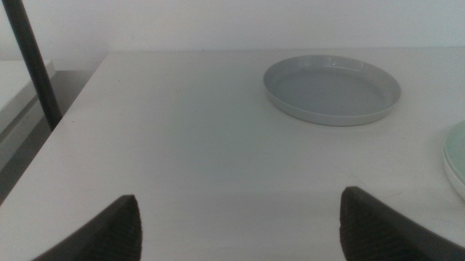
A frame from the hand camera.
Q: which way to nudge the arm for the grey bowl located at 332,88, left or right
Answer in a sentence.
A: The side of the gripper that the grey bowl located at 332,88 is on is the right.
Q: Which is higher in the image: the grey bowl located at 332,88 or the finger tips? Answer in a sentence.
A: In the image, the grey bowl located at 332,88 appears higher than the finger tips.
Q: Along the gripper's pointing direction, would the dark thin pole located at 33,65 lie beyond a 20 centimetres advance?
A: yes
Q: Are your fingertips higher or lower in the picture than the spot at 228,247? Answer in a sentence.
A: In the picture, the fingertips appear higher than the spot at 228,247.
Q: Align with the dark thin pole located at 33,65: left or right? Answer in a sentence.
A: To line up with the dark thin pole located at 33,65, the gripper must shift left.
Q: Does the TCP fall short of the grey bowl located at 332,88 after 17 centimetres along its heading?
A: yes
